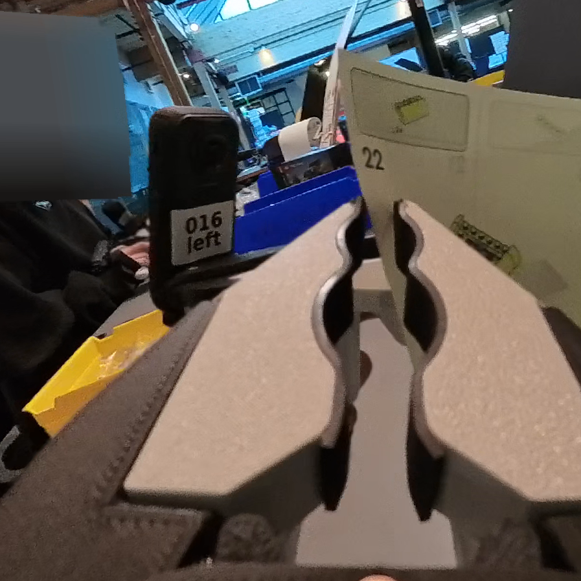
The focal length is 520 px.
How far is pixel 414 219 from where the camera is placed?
0.118 m

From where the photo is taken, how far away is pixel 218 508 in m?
0.068

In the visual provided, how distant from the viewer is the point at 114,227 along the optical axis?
145.9cm

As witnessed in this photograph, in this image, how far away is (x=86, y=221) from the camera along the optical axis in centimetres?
132.9

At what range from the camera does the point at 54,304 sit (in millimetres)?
1079

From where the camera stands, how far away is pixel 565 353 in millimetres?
79
